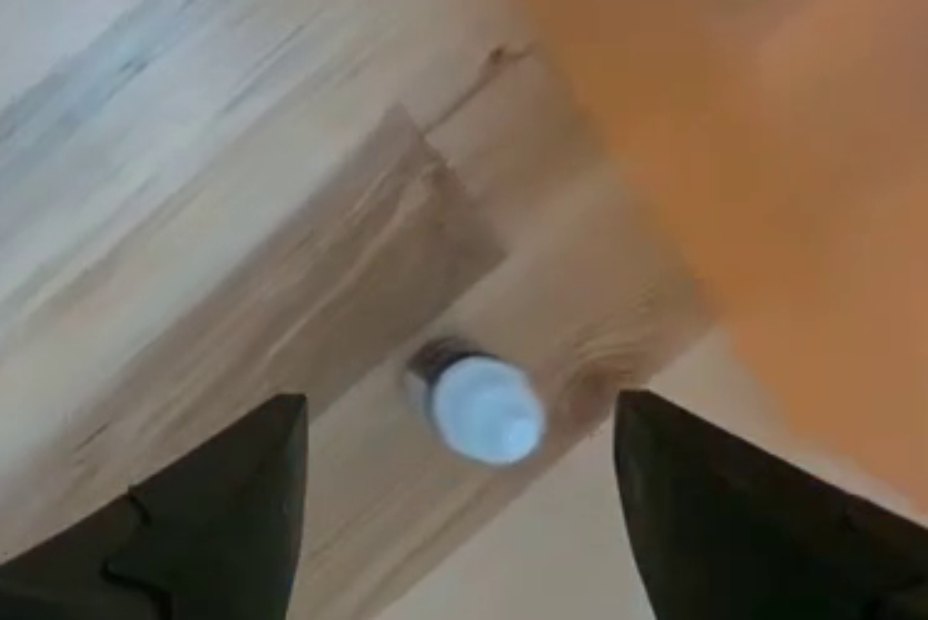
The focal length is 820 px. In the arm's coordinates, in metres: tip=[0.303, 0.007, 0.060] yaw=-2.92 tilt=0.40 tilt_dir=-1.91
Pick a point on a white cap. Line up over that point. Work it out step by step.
White cap: at (485, 410)
Going straight down, the gripper lands at: (375, 378)
Error right in the picture ≈ 0.011 m
Error up in the picture ≈ 0.000 m
Picture right, in the arm's axes = (cos(yaw), sin(yaw)) = (cos(-2.92), sin(-2.92)) = (-0.976, -0.220)
Picture up, in the arm's axes = (-sin(yaw), cos(yaw)) = (0.220, -0.976)
Move = error right × picture right + error up × picture up = 0.011 × (-0.976, -0.220) + 0.000 × (0.220, -0.976) = (-0.011, -0.002) m
Goal = tip + move = (0.303, 0.007) + (-0.011, -0.002) = (0.292, 0.005) m
Distance to move = √((-0.011)² + (-0.002)²) = 0.011 m
Lined up already (within 0.02 m)? 0.011 < 0.02, so yes
